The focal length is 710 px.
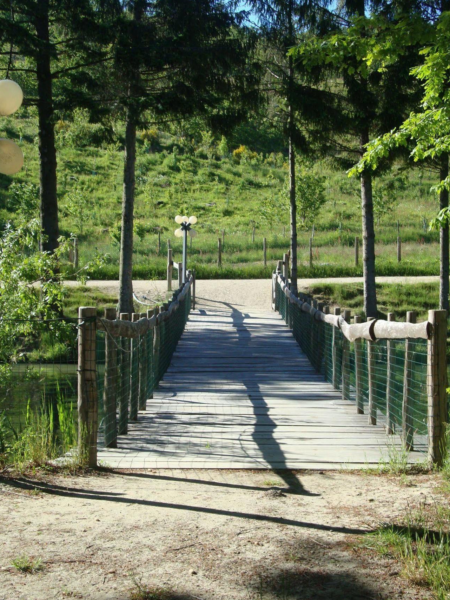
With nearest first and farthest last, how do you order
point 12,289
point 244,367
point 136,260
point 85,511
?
point 85,511 < point 12,289 < point 244,367 < point 136,260

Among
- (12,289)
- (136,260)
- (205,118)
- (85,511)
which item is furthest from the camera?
(136,260)

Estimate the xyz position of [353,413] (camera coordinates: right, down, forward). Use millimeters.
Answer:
(1450, 1278, 8046)

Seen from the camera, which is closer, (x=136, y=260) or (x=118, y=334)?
(x=118, y=334)

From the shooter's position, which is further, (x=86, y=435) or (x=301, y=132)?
(x=301, y=132)

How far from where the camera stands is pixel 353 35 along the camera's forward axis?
276 inches

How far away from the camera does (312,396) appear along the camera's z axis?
9142 millimetres

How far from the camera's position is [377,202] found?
39.7 meters

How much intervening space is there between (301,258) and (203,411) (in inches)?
1122

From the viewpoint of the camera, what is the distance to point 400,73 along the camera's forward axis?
17.4m

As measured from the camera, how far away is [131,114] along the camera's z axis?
16690mm

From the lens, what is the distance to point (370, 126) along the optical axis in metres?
18.5

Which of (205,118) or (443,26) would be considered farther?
(205,118)

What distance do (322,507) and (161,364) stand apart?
6.34 meters

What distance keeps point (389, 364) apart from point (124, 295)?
504 inches

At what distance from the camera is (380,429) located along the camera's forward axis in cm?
716

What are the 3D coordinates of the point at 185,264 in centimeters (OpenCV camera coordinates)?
(-132, -118, 2405)

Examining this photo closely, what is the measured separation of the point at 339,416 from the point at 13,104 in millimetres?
4625

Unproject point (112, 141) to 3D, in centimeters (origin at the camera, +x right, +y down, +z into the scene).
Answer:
(-303, -427, 1918)

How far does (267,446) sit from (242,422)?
3.50ft

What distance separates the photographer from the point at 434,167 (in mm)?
19445

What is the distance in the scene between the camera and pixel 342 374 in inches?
354

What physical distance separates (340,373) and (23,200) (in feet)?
90.4
